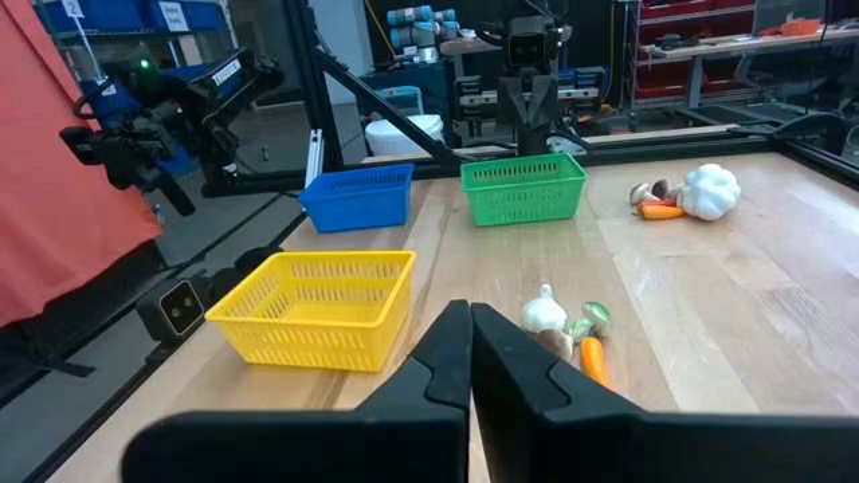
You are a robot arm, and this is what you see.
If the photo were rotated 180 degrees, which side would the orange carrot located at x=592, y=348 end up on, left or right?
left

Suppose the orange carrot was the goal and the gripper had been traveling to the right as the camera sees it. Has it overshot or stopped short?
stopped short

